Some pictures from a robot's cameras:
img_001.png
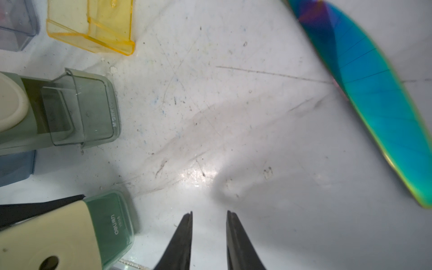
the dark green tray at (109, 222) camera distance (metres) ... 0.130
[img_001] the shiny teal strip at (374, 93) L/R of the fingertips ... right
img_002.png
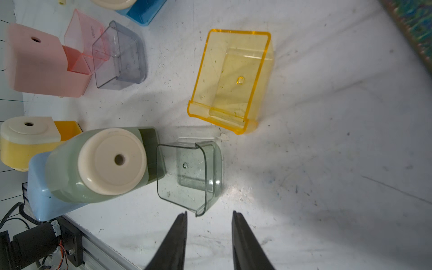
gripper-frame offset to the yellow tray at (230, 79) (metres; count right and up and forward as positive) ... (0.017, 0.069, 0.077)
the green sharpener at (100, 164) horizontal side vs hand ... left
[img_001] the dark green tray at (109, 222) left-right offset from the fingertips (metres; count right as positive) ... -0.087
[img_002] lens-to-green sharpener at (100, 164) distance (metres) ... 0.110
